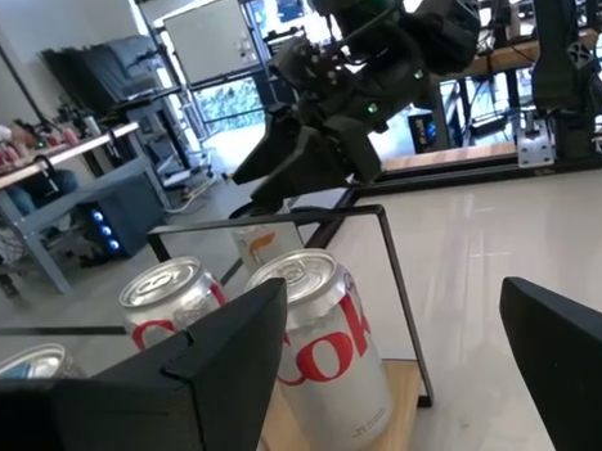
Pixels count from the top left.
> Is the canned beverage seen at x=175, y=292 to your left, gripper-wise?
Yes
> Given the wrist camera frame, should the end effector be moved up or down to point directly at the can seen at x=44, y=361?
In the picture, down.
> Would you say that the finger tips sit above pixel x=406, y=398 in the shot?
Yes.
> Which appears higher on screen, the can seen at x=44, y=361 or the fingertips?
The fingertips are higher in the image.
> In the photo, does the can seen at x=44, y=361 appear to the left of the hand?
Yes
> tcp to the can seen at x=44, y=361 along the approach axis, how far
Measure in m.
The can seen at x=44, y=361 is 0.074 m ahead.
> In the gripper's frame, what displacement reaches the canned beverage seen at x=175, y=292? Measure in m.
The gripper should go 0.124 m left, 0.075 m down and 0.135 m forward.
